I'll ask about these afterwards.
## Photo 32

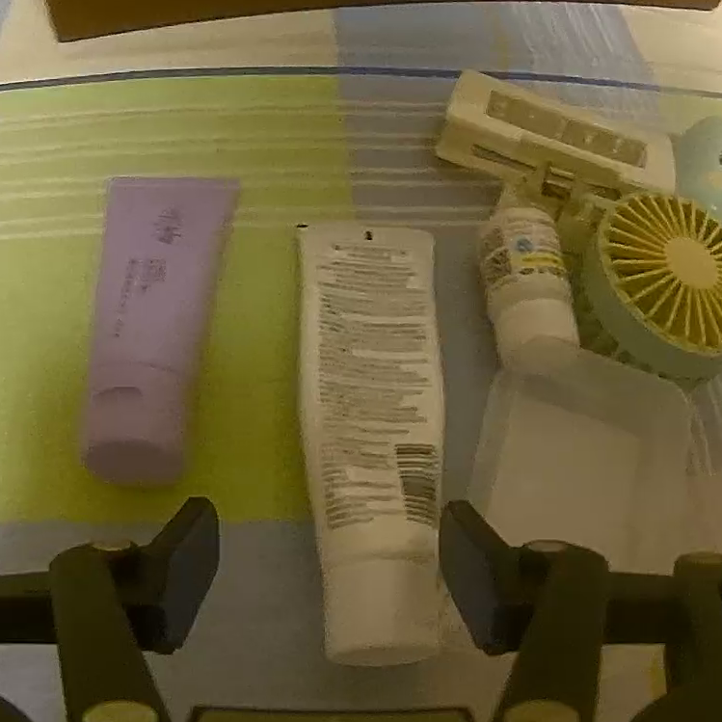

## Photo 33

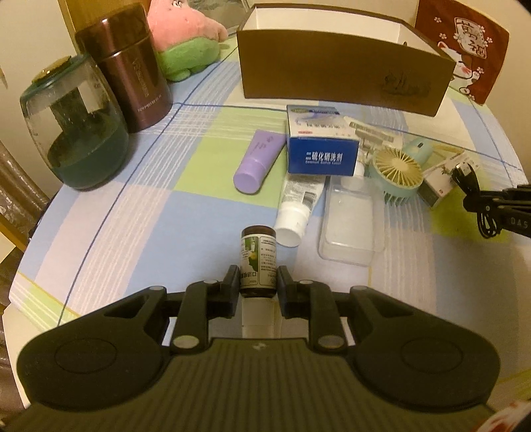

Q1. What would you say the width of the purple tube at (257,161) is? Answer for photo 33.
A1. 0.032 m

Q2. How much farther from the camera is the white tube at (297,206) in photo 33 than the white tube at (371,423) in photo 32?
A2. 0.031 m

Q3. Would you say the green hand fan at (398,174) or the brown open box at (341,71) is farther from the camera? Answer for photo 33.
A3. the brown open box

